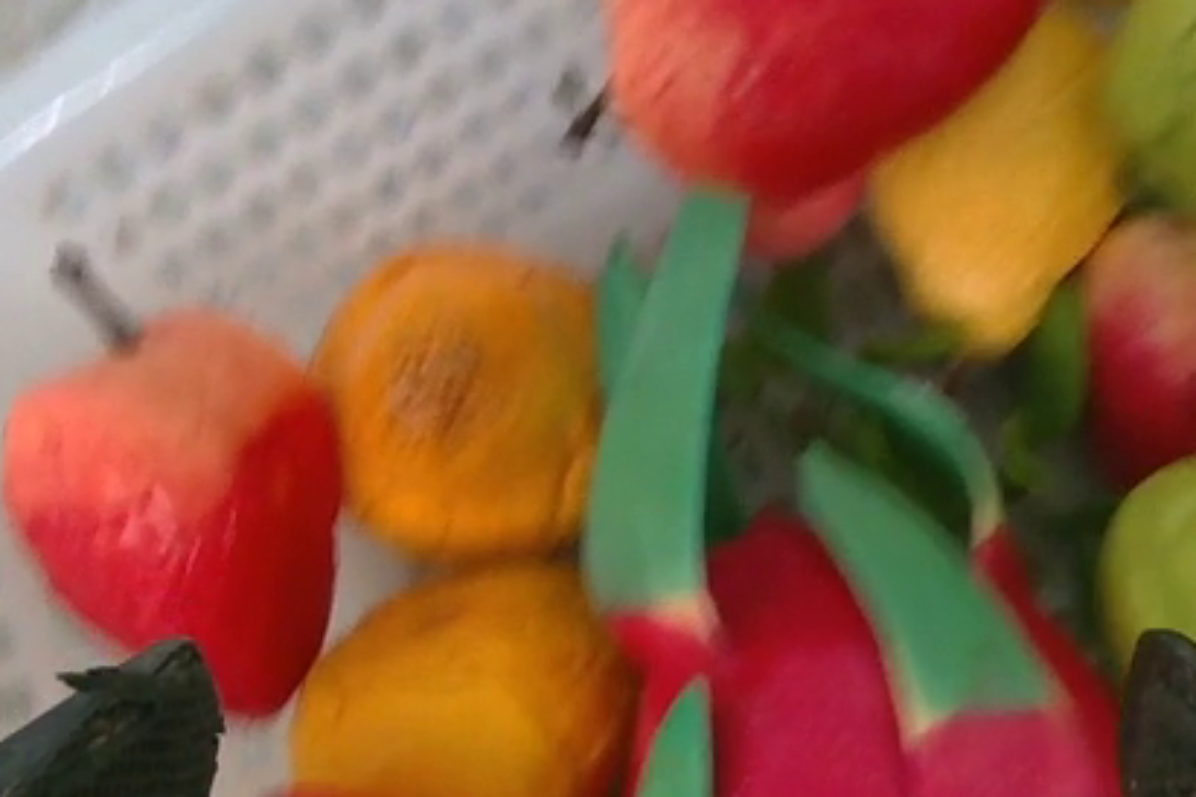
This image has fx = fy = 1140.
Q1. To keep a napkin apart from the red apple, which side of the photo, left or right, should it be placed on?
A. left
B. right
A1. B.

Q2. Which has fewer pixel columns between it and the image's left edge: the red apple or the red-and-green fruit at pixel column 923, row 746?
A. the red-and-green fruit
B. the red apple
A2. B.

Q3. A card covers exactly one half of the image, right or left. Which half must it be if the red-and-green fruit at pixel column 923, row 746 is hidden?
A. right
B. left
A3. A.

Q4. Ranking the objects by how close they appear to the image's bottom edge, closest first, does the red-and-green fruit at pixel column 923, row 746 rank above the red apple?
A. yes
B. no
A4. A.

